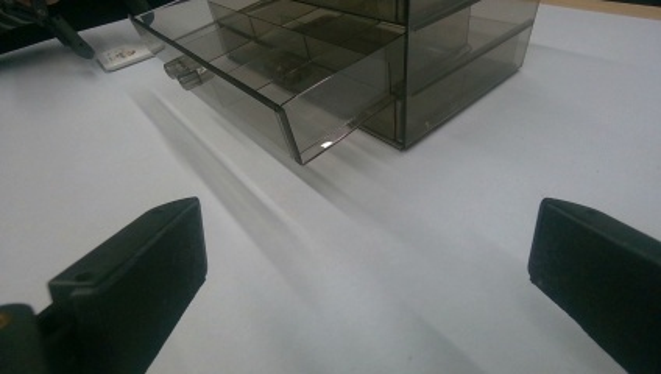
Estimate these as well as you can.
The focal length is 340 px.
The 3D distance between the surface at [402, 293] and the surface at [644, 215] comes to 11.6 centimeters.
From the camera's viewpoint, the closer of the surface at [644, 215] and the surface at [58, 119] is the surface at [644, 215].
The surface at [52, 109] sits 30.5 centimeters from the camera.
The surface at [61, 122] has a depth from the camera of 28.4 centimeters.
Along the camera's viewing axis, the surface at [431, 55] is 17.3 centimeters out.
